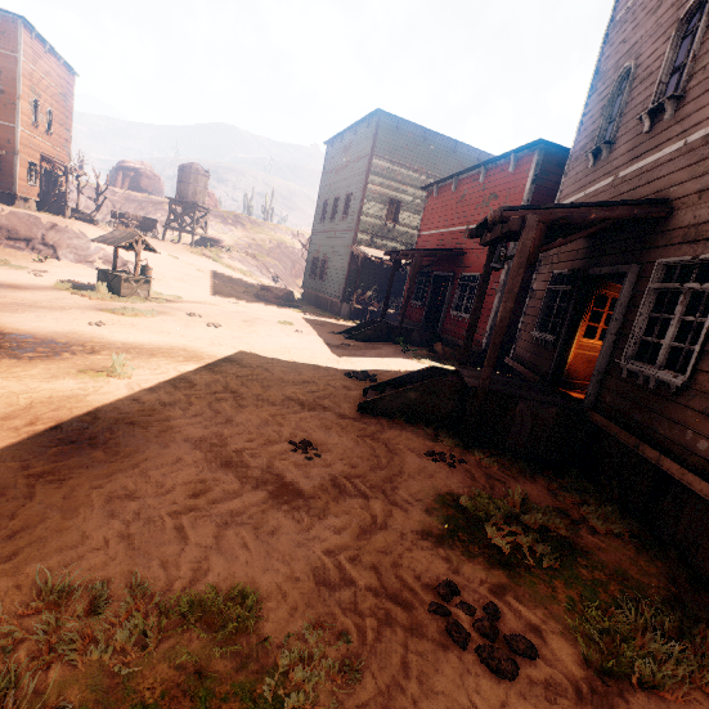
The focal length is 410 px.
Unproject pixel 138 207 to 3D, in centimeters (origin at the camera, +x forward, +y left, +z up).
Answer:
(4904, 2606, 1761)

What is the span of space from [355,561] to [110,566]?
187 cm

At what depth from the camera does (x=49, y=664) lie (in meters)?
2.14

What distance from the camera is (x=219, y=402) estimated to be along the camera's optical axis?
6.44 m

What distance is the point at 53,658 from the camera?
2137 mm

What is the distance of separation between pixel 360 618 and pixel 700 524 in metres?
3.81

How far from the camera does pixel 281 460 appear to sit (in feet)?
16.3

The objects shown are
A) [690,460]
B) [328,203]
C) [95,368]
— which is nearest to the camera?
[690,460]

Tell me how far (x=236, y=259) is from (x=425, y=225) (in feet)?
74.9

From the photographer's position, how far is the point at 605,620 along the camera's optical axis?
3274 millimetres

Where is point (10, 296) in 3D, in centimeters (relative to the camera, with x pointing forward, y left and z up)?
(1103, 945, 159)

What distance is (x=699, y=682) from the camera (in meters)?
2.85

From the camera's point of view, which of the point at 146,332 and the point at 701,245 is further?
the point at 146,332

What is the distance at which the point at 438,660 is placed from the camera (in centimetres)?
269

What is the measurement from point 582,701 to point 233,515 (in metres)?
2.87

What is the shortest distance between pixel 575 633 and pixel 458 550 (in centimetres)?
107

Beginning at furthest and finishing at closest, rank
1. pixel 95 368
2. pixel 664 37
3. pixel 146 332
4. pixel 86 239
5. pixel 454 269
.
pixel 86 239 > pixel 454 269 > pixel 146 332 > pixel 664 37 > pixel 95 368

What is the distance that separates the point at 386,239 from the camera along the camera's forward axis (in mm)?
24155

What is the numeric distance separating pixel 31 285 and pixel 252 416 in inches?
489

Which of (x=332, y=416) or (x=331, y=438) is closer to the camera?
(x=331, y=438)

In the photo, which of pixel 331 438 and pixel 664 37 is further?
pixel 664 37

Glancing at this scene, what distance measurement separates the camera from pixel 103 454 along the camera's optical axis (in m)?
4.20

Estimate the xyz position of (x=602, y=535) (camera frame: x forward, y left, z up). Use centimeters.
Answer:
(467, -278, -204)
